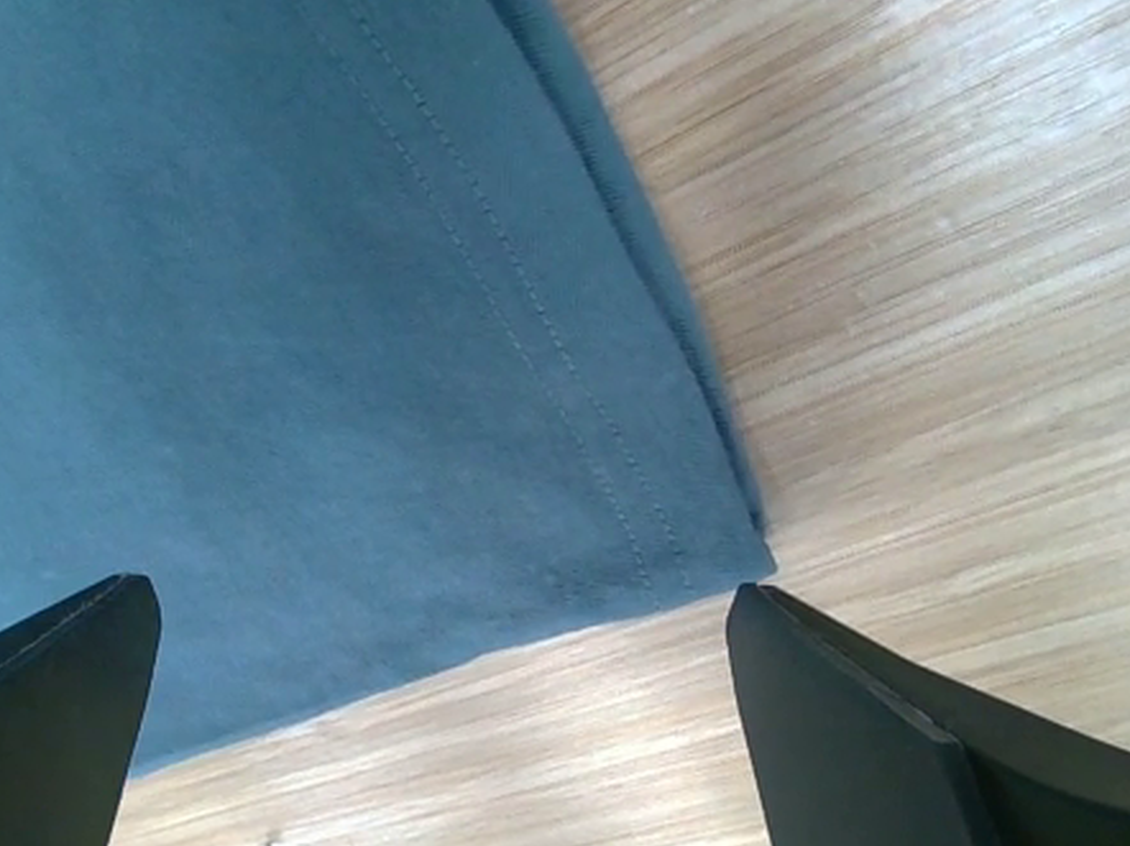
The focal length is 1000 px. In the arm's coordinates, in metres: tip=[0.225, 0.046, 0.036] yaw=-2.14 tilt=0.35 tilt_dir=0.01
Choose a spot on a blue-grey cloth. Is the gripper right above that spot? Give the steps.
Blue-grey cloth: at (180, 228)
Where the gripper would land: (467, 505)
Offset right in the picture ≈ -0.044 m
Offset up in the picture ≈ 0.045 m
Picture right, in the arm's axes = (cos(yaw), sin(yaw)) = (cos(-2.14), sin(-2.14)) = (-0.539, -0.842)
Picture up, in the arm's axes = (-sin(yaw), cos(yaw)) = (0.842, -0.539)
Move = offset right · picture right + offset up · picture up = -0.044 · (-0.539, -0.842) + 0.045 · (0.842, -0.539) = (0.062, 0.013) m
Target = tip + move = (0.225, 0.046) + (0.062, 0.013) = (0.287, 0.059) m
Length of the move = √(0.062² + 0.013²) = 0.063 m
Lined up (within 0.02 m)? 0.063 ≥ 0.02, so no
